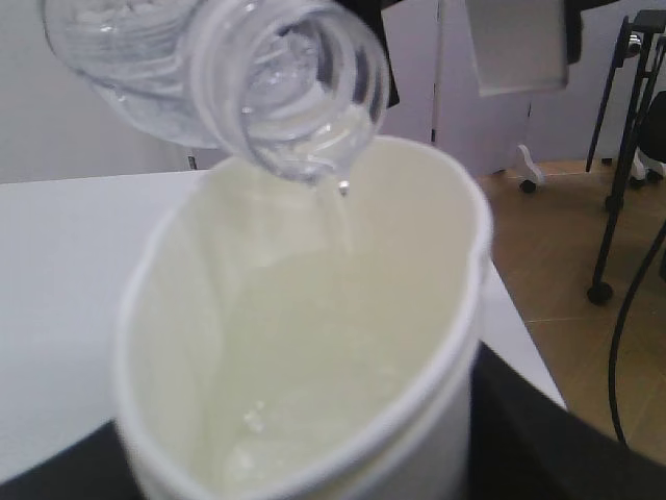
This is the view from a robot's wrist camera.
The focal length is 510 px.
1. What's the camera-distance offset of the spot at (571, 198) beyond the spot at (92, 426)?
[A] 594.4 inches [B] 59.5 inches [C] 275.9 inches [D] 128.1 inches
[B] 59.5 inches
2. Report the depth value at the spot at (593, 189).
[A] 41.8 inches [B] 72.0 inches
[B] 72.0 inches
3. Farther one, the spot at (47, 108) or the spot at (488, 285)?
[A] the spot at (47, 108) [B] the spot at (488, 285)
[A] the spot at (47, 108)
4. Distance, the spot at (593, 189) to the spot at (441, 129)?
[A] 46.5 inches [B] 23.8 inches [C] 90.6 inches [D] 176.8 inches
[B] 23.8 inches
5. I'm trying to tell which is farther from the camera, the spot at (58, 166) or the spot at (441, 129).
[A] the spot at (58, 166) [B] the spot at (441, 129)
[B] the spot at (441, 129)
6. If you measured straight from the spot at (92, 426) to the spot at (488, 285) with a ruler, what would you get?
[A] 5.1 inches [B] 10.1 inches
[B] 10.1 inches
